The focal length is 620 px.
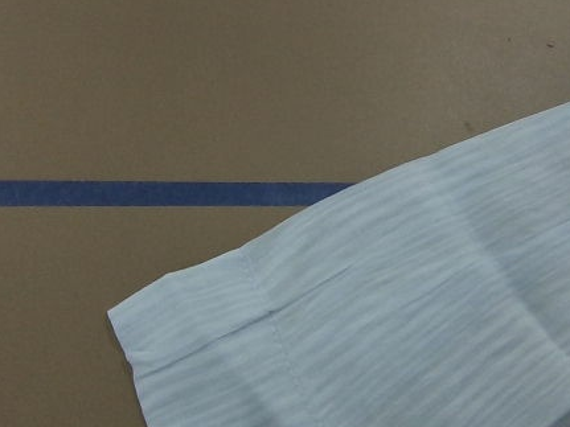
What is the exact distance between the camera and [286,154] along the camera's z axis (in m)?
0.238

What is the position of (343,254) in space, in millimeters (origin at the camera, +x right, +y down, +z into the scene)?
(21, 15, 221)

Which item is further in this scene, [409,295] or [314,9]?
[314,9]

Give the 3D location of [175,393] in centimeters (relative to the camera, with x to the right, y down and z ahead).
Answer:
(-3.4, 5.6, 19.2)

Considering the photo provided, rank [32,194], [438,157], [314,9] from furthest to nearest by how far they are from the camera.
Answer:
[314,9], [438,157], [32,194]

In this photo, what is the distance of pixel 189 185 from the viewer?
226 mm

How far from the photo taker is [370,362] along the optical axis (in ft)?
0.670

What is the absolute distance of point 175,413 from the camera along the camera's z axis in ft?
0.624

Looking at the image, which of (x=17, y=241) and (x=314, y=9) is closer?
(x=17, y=241)

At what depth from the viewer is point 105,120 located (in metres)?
0.232

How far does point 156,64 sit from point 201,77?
0.018 metres

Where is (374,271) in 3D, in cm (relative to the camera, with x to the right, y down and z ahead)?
(3.2, 2.1, 22.0)

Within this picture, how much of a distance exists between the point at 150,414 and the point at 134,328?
0.089 feet

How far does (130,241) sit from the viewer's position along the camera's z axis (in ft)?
0.701

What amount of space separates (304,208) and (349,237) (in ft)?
0.066

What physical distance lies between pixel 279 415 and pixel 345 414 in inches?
0.83

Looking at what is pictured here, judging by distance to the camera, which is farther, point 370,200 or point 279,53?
point 279,53

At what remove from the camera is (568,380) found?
0.209 metres

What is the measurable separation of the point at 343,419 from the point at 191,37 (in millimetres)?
161

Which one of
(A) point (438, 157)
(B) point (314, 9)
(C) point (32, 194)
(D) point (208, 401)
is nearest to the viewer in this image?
(D) point (208, 401)

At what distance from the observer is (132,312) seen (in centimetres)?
20.1

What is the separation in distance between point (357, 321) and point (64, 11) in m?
0.169

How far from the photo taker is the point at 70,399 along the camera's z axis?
189mm
